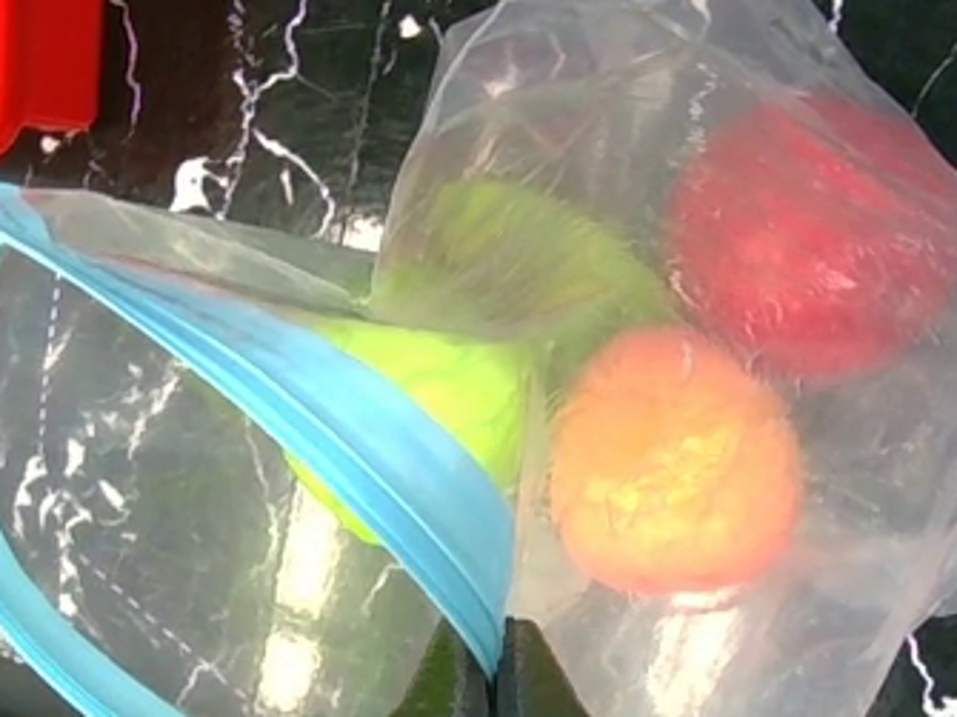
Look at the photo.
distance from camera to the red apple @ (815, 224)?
Approx. 12.4 inches.
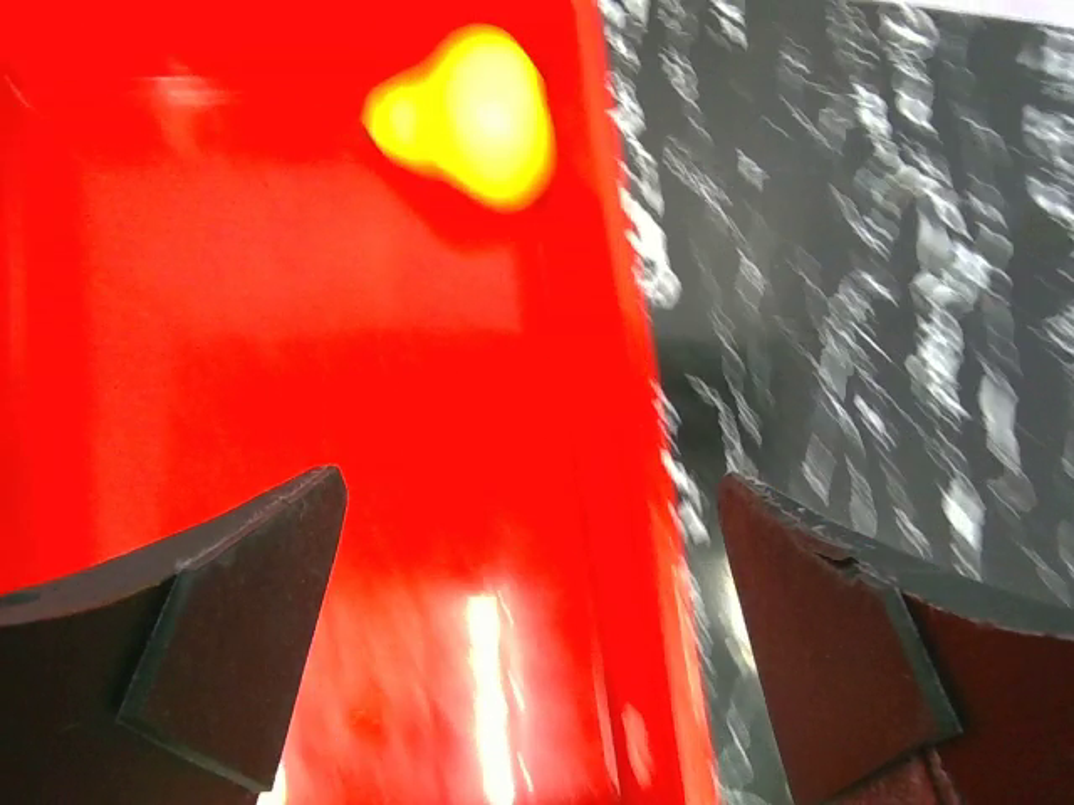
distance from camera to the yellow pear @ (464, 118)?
Approx. 11.8 inches.
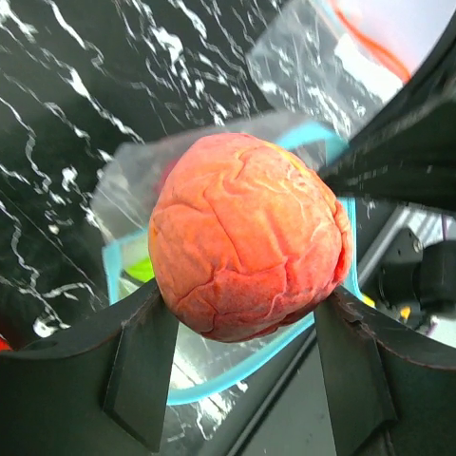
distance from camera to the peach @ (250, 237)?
Approx. 3.7 inches.
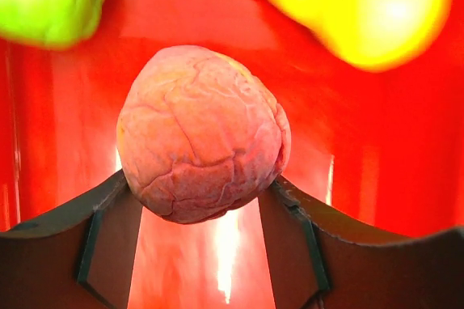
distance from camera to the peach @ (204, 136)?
Approx. 3.8 inches.
